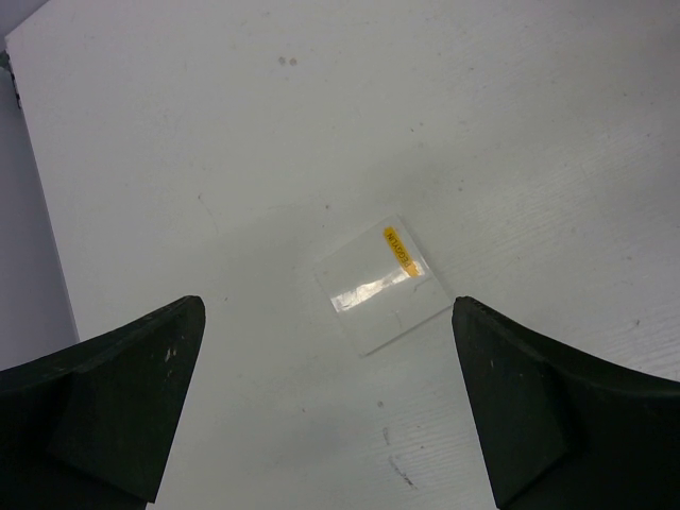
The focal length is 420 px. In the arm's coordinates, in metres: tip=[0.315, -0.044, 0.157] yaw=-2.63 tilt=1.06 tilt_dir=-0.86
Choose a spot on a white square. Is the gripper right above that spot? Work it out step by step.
White square: at (378, 282)
Spot straight below the gripper: (409, 312)
Gap right in the image: about -0.022 m
Gap up in the image: about 0.022 m
Image right, in the arm's axes = (cos(yaw), sin(yaw)) = (cos(-2.63), sin(-2.63)) = (-0.872, -0.490)
Image up, in the arm's axes = (-sin(yaw), cos(yaw)) = (0.490, -0.872)
Move = gap right * image right + gap up * image up = -0.022 * (-0.872, -0.490) + 0.022 * (0.490, -0.872) = (0.030, -0.008) m
Target = tip + move = (0.315, -0.044) + (0.030, -0.008) = (0.345, -0.052) m
Length of the move = sqrt(0.030^2 + (-0.008)^2) = 0.031 m
Lined up (within 0.02 m)? 0.031 >= 0.02, so no
